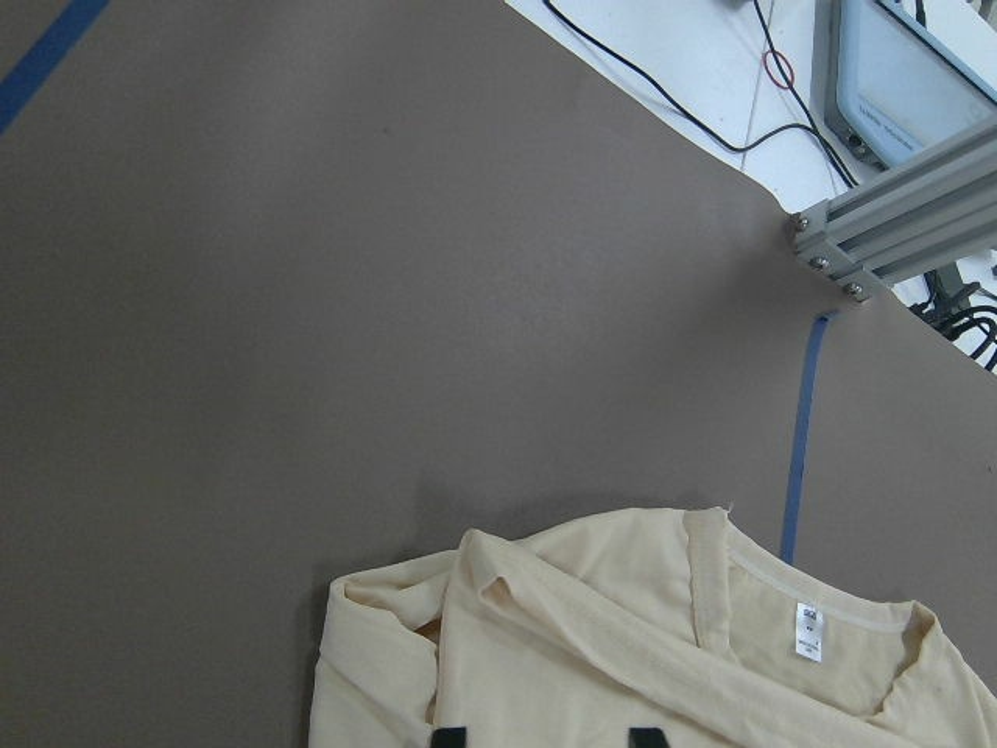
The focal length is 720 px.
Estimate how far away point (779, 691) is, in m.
0.34
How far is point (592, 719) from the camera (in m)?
0.30
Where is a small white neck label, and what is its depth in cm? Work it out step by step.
Pixel: (807, 616)
Edge pixels: (810, 605), (810, 659)
Size in pixels = 659 - 605 = 54 px
Real size ≈ 2.7 cm
Distance = focal length × real size / size in pixels = 720 × 2.7 / 54 = 36.0 cm
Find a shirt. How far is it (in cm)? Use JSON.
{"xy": [589, 630], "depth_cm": 30.3}
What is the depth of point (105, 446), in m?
0.24
